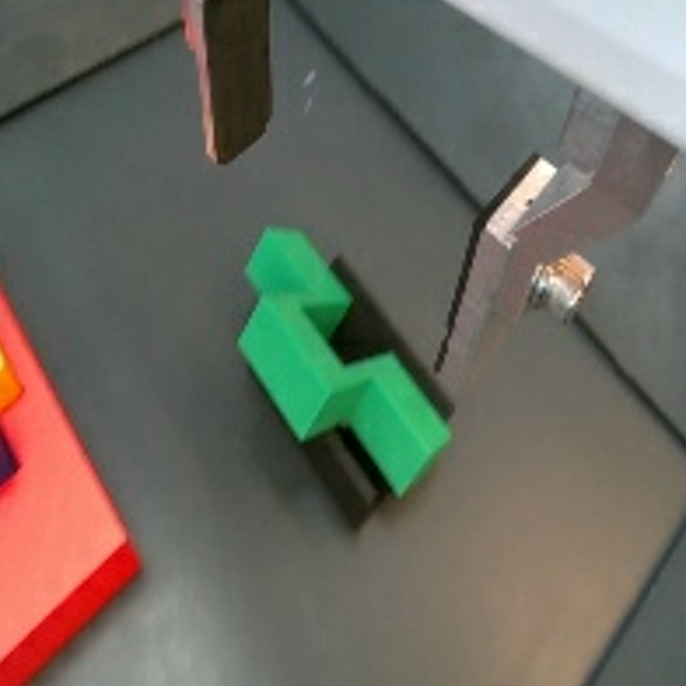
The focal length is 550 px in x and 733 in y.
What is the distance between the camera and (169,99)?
0.49m

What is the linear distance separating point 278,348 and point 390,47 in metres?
0.31

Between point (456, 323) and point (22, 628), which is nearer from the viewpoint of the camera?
point (456, 323)

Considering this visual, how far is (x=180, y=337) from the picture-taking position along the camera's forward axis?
0.40 m

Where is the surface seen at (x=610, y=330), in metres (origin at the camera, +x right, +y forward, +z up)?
(0.212, 0.448, 0.007)

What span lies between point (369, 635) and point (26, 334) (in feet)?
0.94

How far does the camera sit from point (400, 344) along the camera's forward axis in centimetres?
38.5

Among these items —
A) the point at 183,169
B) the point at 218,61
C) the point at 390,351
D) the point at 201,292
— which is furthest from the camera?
the point at 183,169

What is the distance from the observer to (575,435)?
42.2 cm

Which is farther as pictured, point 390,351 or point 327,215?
point 327,215

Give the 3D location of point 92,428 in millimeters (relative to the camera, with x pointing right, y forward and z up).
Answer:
(-172, 365, -44)

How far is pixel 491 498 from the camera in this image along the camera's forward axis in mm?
392

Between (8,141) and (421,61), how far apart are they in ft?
1.21

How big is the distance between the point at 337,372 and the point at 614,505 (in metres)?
0.23

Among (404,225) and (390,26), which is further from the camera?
(390,26)

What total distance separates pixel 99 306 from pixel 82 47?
7.97 inches

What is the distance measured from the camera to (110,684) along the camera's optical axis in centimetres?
30.9

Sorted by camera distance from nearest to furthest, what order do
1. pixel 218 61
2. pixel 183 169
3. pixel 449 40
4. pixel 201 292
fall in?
pixel 218 61, pixel 201 292, pixel 183 169, pixel 449 40

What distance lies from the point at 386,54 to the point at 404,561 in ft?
1.15

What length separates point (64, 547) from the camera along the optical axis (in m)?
0.28

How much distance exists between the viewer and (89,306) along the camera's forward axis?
0.40 metres

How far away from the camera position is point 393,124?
52.2cm

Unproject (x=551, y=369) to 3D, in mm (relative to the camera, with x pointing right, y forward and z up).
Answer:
(163, 442, -15)
